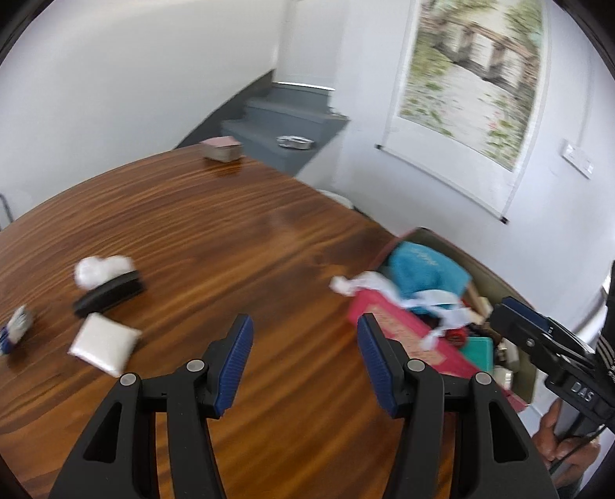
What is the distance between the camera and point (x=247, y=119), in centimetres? roughly 176.7 centimeters
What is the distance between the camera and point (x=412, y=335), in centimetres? roughly 19.9 centimeters
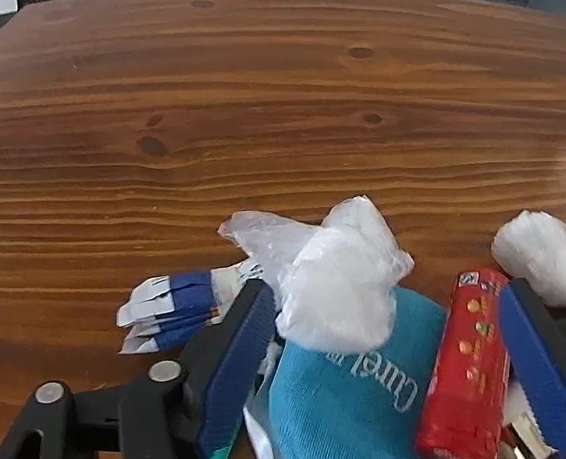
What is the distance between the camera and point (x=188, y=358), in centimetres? roughly 8.9 centimeters
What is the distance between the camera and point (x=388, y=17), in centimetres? roughly 45.8 centimeters
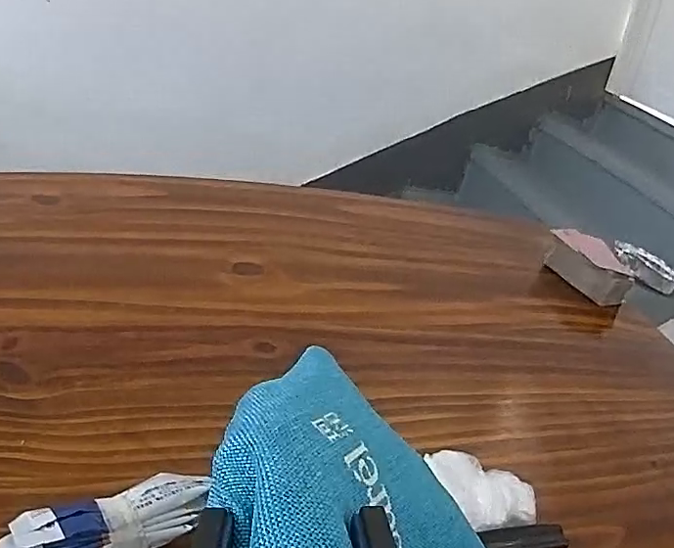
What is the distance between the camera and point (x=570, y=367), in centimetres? roughly 50.4 centimeters
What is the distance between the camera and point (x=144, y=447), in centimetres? roughly 30.6 centimeters
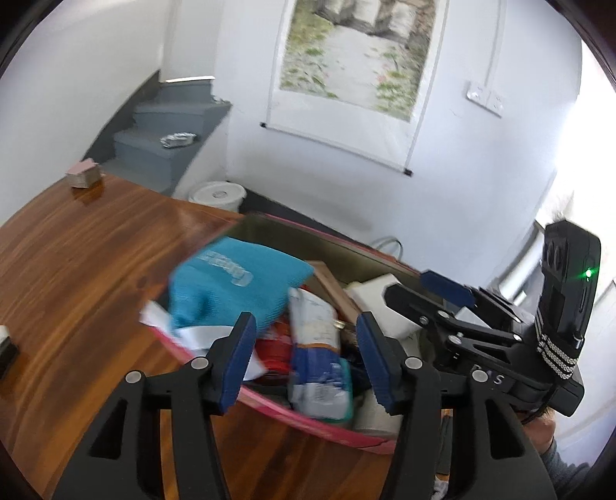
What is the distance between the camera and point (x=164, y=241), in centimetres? roughly 29.3 centimeters
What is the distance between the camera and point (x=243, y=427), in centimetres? roughly 15.3 centimeters
